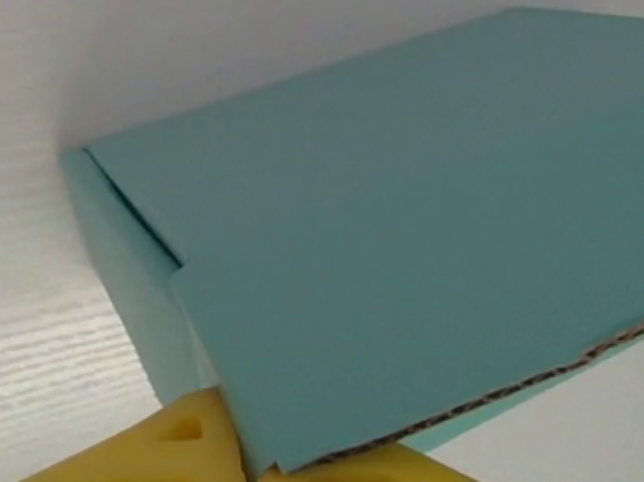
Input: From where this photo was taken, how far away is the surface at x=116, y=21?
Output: 180 millimetres
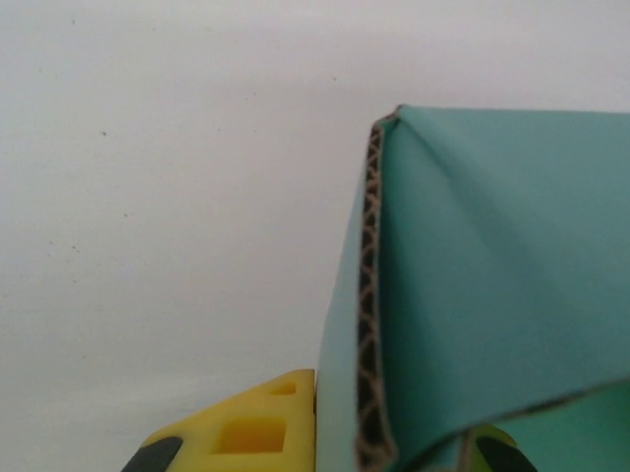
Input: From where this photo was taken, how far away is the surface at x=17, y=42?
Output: 225 millimetres
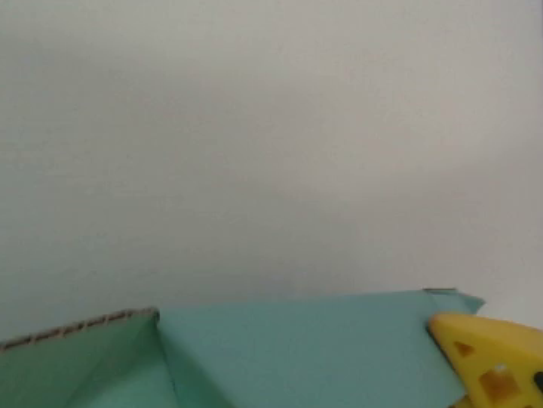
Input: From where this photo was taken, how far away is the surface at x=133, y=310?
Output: 195 millimetres
